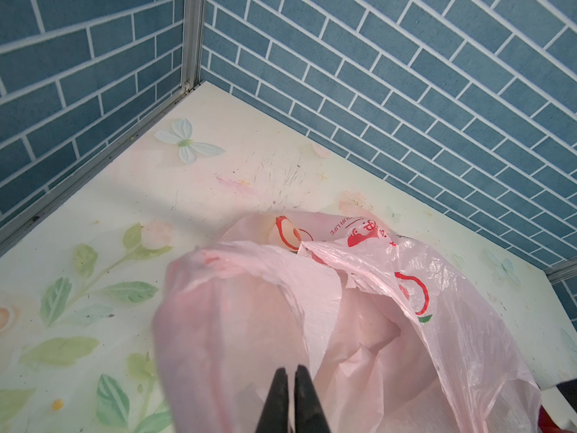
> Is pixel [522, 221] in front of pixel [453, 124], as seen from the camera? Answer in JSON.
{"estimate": false}
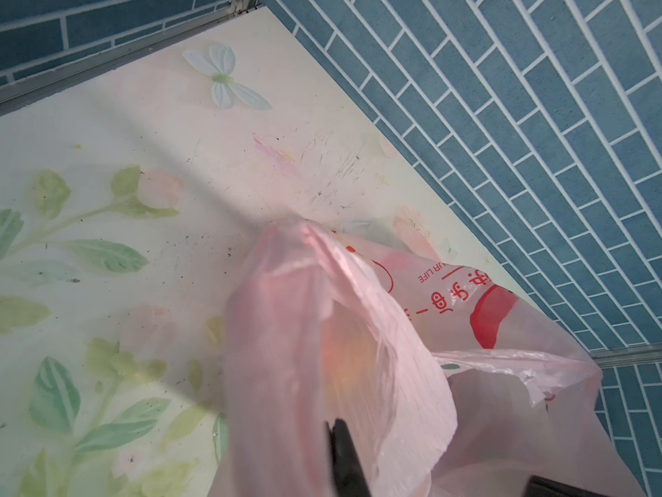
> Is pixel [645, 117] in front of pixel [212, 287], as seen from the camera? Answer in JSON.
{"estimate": false}
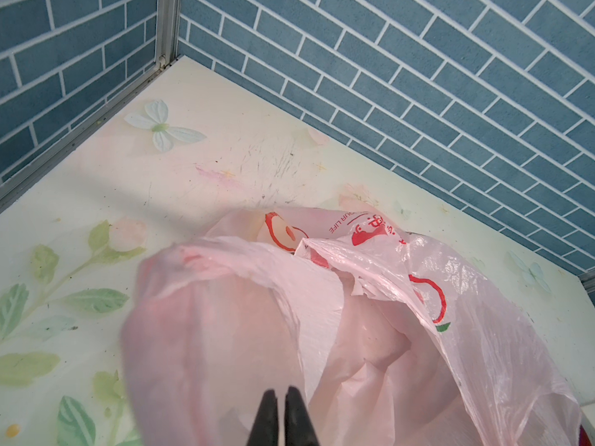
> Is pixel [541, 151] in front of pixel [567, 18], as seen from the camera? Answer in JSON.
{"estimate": false}
